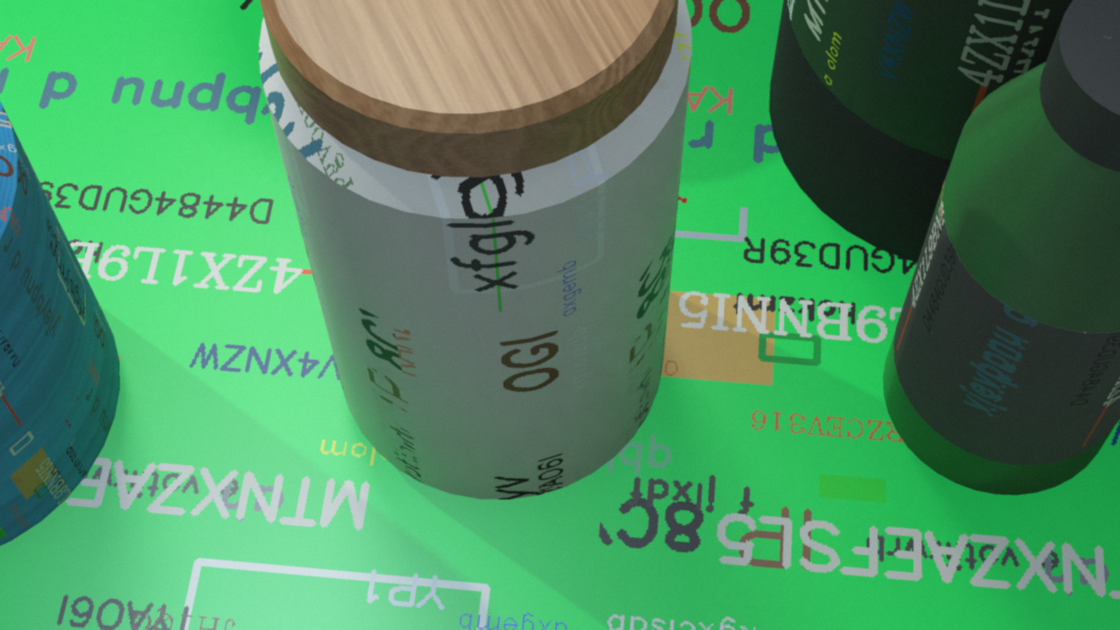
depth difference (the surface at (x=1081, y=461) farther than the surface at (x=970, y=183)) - 0.056 metres
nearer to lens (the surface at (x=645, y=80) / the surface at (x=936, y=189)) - the surface at (x=645, y=80)
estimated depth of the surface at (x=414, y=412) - 0.321 metres
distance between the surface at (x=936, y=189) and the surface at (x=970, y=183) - 0.066 metres
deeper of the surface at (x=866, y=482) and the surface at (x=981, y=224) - the surface at (x=866, y=482)
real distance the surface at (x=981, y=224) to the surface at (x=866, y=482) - 0.083 metres
